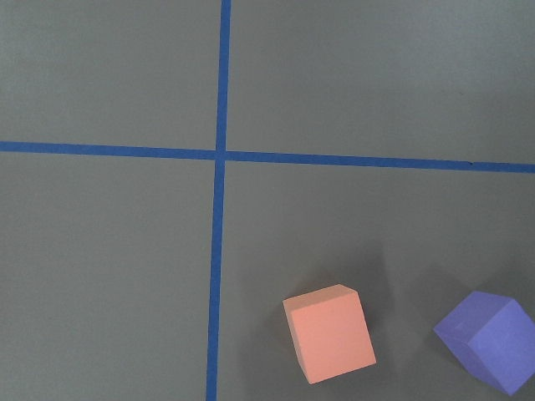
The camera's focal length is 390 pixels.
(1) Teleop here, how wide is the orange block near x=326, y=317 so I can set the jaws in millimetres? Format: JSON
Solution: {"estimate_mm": 63}
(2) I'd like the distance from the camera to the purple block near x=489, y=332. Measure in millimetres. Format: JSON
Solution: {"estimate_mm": 338}
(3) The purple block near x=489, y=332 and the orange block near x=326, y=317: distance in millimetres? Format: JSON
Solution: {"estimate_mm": 146}
